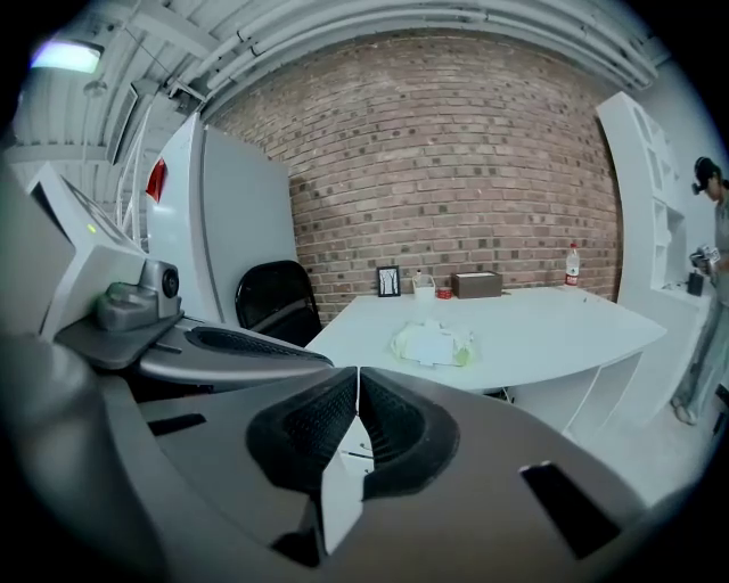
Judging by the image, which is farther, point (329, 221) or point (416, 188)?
point (329, 221)

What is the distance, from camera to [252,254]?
57.3 centimetres

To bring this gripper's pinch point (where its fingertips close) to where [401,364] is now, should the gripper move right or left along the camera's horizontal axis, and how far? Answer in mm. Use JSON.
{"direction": "right", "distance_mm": 91}

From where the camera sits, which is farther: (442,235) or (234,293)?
(442,235)

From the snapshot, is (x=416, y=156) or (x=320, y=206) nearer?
(x=416, y=156)

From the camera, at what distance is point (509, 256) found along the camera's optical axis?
67.9 cm

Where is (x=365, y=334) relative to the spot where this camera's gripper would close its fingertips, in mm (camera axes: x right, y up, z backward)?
(14, -89, -398)

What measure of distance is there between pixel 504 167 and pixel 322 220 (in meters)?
0.95

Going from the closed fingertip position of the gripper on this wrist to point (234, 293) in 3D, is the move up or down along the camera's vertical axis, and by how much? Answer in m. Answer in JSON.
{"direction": "up", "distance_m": 0.032}

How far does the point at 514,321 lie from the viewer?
42.4cm

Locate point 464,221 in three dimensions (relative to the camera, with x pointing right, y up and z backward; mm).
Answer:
(470, 304, -703)

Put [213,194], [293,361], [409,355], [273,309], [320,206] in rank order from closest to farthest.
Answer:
1. [293,361]
2. [409,355]
3. [213,194]
4. [273,309]
5. [320,206]

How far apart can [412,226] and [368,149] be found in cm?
44.7

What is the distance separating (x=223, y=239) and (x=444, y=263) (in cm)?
89.6

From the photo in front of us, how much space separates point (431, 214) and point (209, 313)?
3.069 ft

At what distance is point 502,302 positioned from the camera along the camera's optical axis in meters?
0.57

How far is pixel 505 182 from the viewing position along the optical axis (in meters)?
0.60

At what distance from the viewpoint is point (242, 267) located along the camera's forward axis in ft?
1.73

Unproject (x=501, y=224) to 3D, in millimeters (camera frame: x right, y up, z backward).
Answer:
(656, 293, -658)

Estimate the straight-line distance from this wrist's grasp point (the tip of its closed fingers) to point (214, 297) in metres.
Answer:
0.54

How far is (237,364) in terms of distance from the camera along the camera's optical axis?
63 mm

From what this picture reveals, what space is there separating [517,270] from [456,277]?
0.36 metres

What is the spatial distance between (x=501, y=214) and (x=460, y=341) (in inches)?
28.65

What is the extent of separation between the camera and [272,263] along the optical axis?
0.62 m

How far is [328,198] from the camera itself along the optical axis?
0.83m

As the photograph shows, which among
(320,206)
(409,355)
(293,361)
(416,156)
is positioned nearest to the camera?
(293,361)

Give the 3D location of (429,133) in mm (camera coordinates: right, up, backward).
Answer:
(322, 736, -632)
